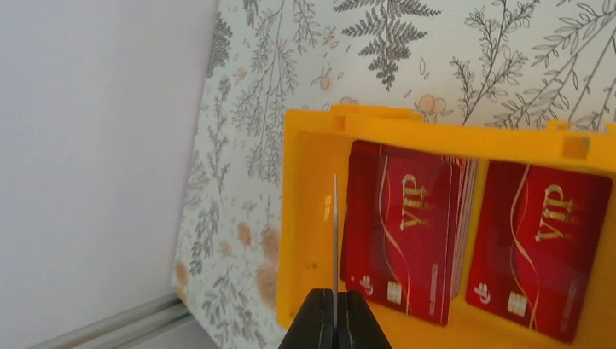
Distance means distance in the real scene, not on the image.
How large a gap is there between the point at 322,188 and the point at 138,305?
35.7cm

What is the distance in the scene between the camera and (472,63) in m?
0.194

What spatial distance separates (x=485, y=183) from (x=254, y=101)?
7.85 inches

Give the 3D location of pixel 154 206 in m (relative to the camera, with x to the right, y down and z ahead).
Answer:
(-0.161, 0.033, 0.397)

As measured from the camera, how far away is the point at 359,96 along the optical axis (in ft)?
0.806

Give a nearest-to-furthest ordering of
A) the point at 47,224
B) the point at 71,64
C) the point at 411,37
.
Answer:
the point at 411,37
the point at 71,64
the point at 47,224

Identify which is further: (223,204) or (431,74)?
(223,204)

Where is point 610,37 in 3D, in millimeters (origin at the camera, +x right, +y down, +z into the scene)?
(133, -60, 153)

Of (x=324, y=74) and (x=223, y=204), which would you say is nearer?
(x=324, y=74)

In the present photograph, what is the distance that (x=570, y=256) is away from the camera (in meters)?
0.170

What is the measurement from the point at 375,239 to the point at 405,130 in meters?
0.084

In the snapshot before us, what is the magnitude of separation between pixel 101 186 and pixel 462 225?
0.312 meters

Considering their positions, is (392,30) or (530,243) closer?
(530,243)

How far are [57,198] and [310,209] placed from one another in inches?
9.79

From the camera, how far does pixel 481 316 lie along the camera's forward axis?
7.77 inches

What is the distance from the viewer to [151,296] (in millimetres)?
456

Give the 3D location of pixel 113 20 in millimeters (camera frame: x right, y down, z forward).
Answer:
(-148, -118, 289)

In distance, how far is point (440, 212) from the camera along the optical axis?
0.596 feet

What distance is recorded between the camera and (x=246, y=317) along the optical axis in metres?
0.364

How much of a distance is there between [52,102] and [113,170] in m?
0.079

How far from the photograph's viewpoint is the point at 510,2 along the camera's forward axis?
0.178 meters

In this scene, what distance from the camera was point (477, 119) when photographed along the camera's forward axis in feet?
0.643

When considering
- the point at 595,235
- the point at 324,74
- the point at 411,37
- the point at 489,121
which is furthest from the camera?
the point at 324,74
